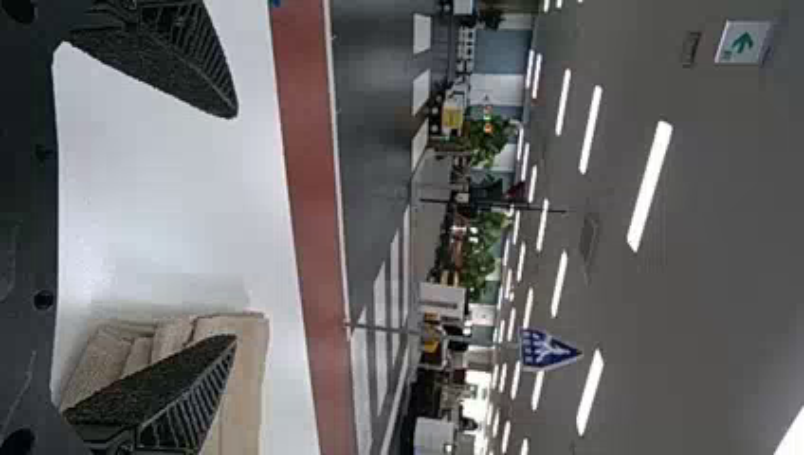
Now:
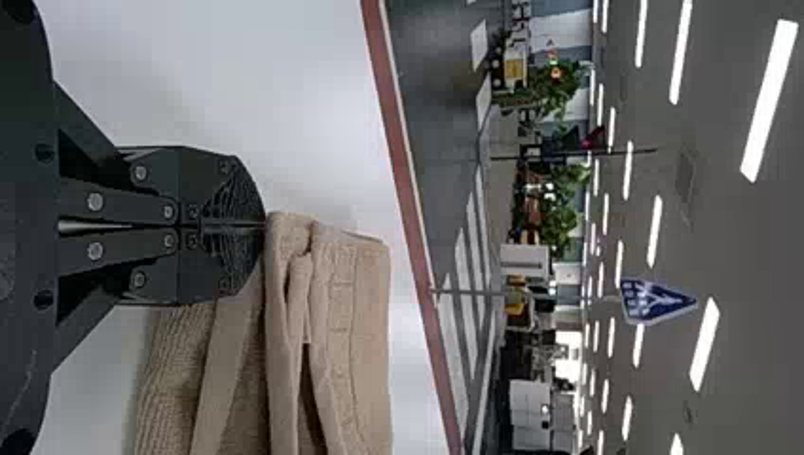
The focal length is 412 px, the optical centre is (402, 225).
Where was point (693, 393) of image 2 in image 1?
[578, 438]
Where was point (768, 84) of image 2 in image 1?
[650, 170]
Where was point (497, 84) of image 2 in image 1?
[434, 129]
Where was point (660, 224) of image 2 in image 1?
[564, 279]
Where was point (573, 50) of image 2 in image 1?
[506, 108]
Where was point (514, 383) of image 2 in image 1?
[420, 421]
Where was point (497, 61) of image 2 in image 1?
[436, 109]
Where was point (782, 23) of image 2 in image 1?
[661, 124]
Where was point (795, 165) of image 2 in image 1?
[665, 242]
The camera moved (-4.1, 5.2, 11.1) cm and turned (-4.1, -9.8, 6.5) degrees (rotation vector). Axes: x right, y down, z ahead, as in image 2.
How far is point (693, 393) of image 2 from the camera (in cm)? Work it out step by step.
In image 1: (578, 438)
Lens distortion: small
Corrected for the turn = (578, 438) rotated by (4.1, 9.8, -6.5) degrees = (685, 394)
Disparity in x = 685 - 693 = -8 px, too small to triangulate
Depth ~ 478.2 cm
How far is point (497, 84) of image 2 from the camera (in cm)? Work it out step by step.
In image 1: (434, 129)
Lens distortion: small
Corrected for the turn = (434, 129) rotated by (4.1, 9.8, -6.5) degrees = (494, 87)
Disparity in x = 494 - 497 = -3 px, too small to triangulate
Depth ~ 835.7 cm
